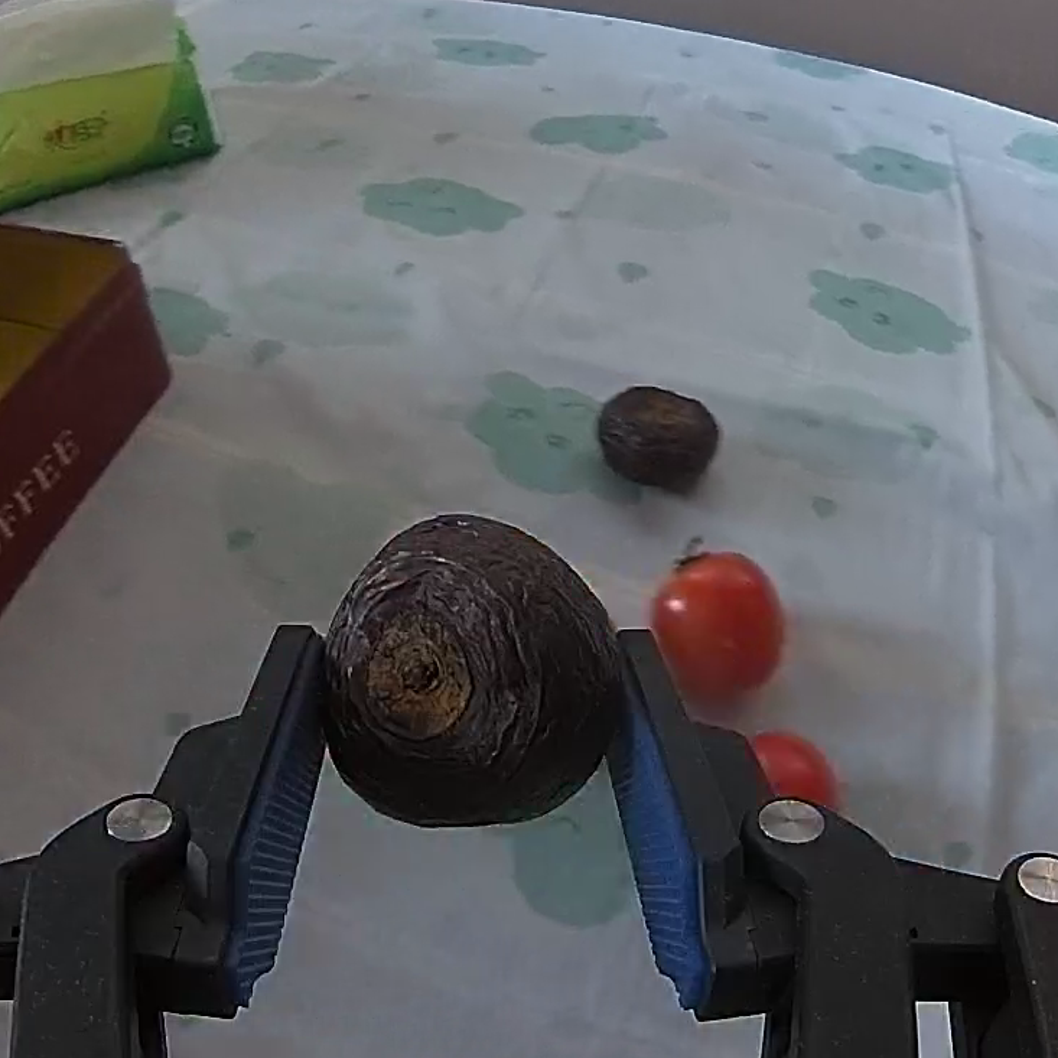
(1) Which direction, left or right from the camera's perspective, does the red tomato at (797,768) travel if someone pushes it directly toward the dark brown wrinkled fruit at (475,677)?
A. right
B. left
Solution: B
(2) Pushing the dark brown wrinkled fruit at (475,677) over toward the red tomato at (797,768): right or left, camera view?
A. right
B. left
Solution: A
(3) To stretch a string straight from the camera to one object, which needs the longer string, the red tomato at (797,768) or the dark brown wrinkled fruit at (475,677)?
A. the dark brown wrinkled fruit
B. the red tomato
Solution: B
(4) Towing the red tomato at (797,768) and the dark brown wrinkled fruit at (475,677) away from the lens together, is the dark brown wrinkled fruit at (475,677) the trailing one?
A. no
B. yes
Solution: B
